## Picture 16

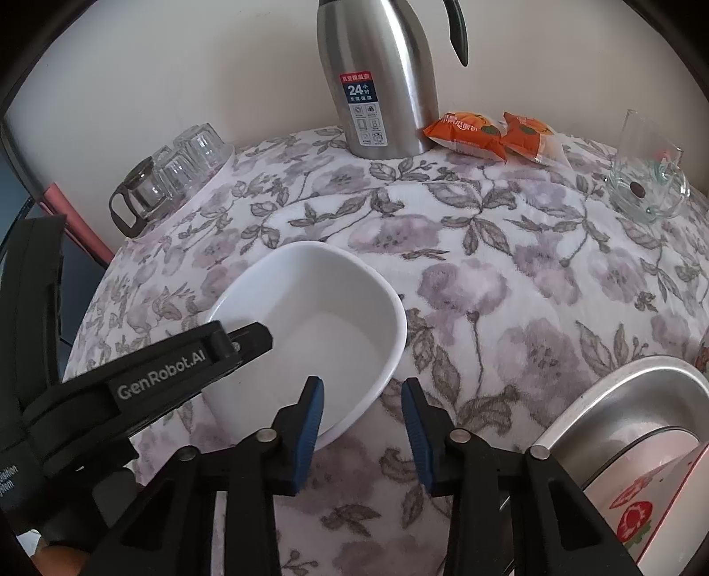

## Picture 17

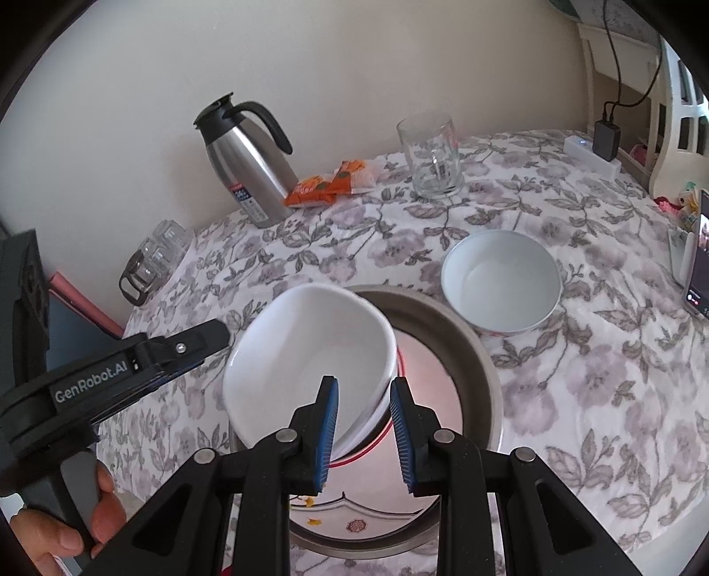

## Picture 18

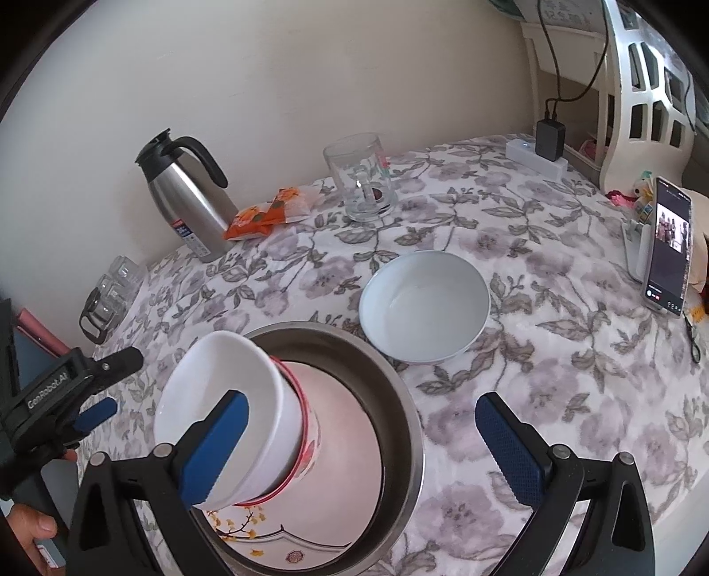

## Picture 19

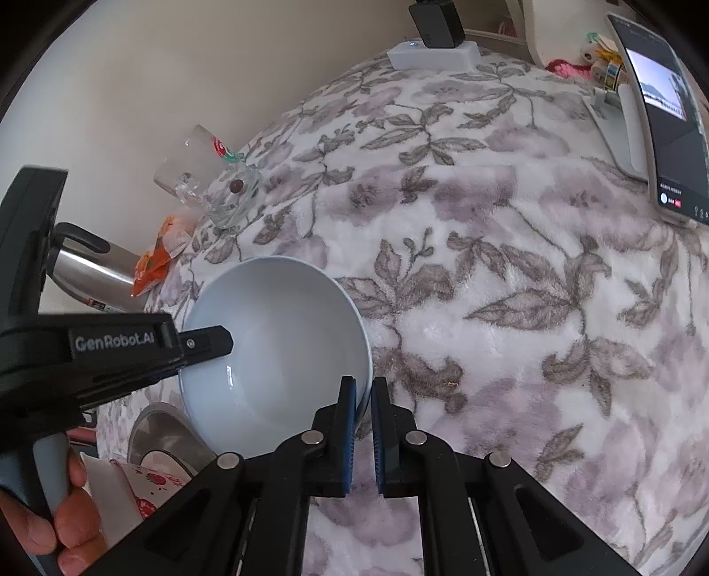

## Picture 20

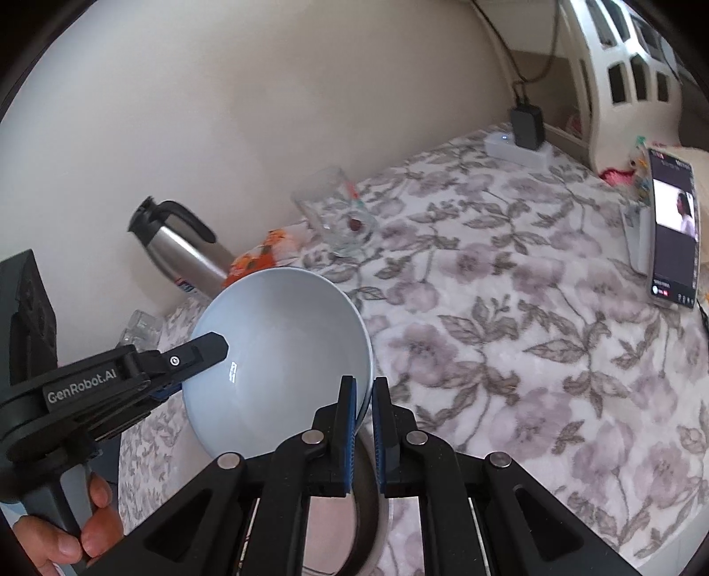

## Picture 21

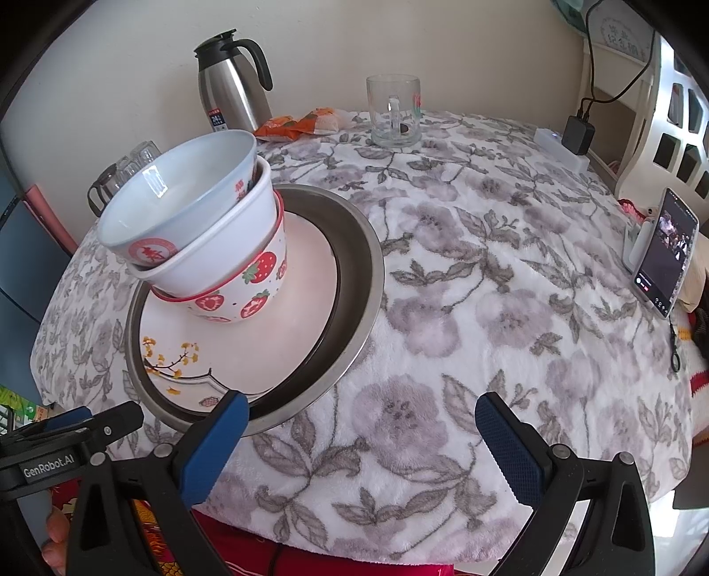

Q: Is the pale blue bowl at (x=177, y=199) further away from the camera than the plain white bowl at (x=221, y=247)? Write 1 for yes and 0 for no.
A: 1
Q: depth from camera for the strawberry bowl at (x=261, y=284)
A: 0.171 meters
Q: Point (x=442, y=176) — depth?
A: 0.314 meters
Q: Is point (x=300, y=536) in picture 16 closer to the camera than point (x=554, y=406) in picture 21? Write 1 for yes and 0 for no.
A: 1
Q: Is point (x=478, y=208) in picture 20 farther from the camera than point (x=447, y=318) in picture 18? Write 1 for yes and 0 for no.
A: 1
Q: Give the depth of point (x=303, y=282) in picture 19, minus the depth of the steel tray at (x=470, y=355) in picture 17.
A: -0.044 meters
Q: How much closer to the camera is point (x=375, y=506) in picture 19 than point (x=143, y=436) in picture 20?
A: 0.332 meters
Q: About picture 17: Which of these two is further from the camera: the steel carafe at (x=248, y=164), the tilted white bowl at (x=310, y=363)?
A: the steel carafe
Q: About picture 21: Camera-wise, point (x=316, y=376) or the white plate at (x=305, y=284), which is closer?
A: point (x=316, y=376)
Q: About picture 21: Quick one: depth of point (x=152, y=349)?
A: 0.179 meters
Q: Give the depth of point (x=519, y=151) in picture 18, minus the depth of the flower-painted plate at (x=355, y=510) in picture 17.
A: 0.182 meters
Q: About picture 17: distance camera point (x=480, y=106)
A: 0.405 meters
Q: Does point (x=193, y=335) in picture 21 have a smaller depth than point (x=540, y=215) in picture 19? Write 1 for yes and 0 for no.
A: 0
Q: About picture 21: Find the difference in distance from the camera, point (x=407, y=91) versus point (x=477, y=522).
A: 0.152 meters
